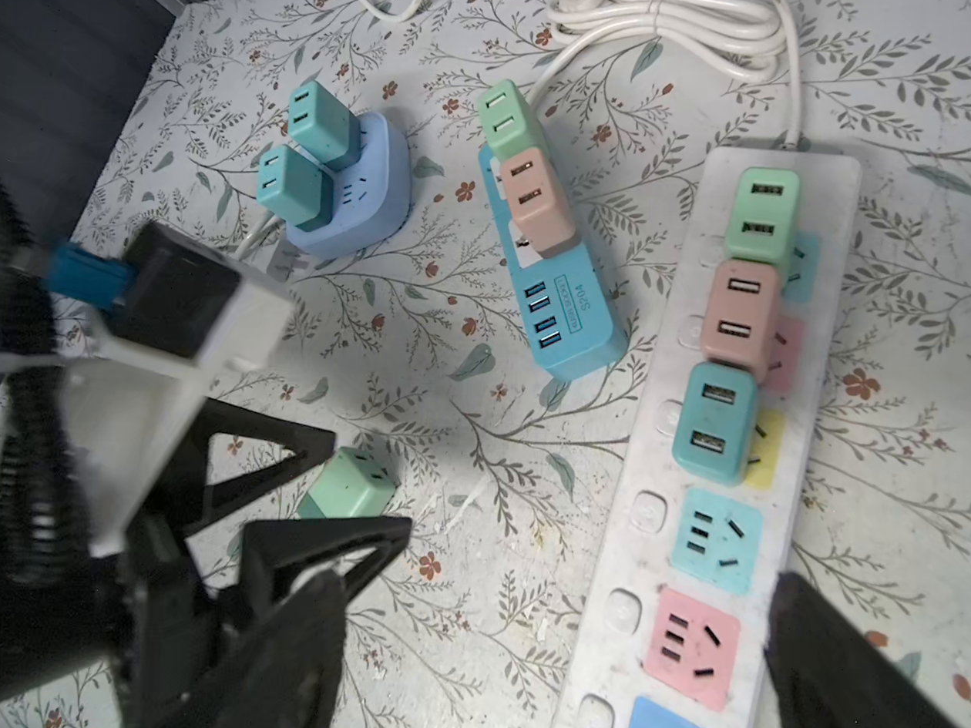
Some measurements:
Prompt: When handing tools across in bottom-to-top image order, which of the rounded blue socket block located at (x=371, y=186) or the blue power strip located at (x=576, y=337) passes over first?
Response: The blue power strip

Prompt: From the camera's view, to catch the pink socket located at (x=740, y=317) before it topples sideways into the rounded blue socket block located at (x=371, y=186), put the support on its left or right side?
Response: Left

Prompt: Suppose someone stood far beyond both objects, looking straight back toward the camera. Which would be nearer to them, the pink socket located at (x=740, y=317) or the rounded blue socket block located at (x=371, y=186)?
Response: The rounded blue socket block

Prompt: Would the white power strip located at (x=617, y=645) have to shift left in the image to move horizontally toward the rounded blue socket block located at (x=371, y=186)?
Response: Yes

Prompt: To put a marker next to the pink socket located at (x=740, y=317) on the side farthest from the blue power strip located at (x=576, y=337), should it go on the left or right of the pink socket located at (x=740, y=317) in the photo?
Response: Right

